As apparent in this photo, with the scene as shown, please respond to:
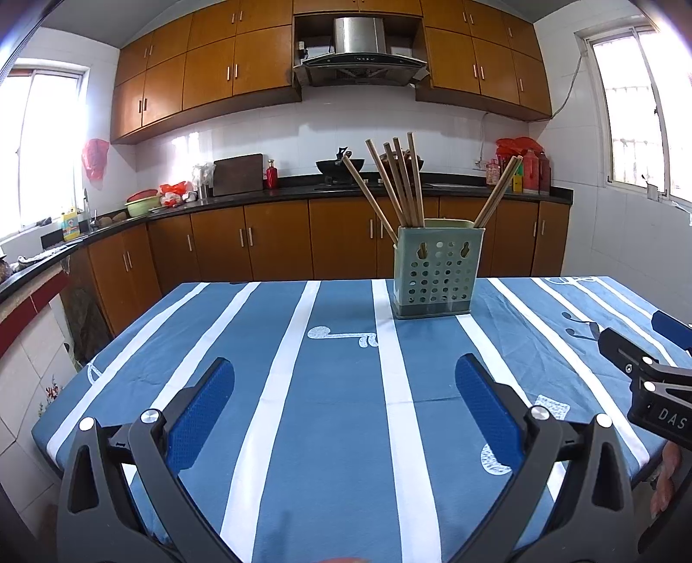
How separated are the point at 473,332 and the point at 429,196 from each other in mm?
1255

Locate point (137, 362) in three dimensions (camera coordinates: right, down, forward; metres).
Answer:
(-0.300, 0.117, 0.286)

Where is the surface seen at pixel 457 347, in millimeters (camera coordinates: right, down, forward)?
(149, 88, 325)

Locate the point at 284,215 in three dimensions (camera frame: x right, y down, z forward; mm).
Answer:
(-342, -373, 1448)

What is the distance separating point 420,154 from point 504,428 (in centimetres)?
212.3

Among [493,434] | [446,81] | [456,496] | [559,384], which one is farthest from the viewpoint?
[446,81]

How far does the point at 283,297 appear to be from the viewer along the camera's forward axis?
1.588 ft

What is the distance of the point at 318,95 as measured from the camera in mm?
1665

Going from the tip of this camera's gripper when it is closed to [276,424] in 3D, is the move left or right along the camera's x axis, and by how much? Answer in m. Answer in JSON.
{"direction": "left", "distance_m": 0.065}

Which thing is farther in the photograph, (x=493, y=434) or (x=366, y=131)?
(x=366, y=131)

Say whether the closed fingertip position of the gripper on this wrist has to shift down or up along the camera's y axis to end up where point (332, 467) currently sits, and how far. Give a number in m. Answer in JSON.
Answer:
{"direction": "down", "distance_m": 0.118}

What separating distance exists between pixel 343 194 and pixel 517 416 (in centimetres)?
145.4

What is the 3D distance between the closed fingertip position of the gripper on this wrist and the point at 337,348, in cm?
21.5

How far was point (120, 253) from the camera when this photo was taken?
1.165 metres

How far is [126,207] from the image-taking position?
1598 millimetres

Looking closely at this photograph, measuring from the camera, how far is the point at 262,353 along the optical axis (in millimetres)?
331

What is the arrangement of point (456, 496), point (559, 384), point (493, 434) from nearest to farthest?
point (493, 434) → point (456, 496) → point (559, 384)

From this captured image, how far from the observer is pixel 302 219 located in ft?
4.801

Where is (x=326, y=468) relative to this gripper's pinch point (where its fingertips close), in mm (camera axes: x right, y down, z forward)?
(-15, 118, 49)

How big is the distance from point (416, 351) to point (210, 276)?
1575 mm

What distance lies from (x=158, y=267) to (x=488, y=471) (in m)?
1.992

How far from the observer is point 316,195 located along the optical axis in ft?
4.654

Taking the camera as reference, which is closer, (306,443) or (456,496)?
(456,496)

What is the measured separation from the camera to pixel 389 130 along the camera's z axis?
5.831 ft

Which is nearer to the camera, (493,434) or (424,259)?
(493,434)

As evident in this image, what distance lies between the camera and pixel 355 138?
179.9 centimetres

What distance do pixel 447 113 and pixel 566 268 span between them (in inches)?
60.90
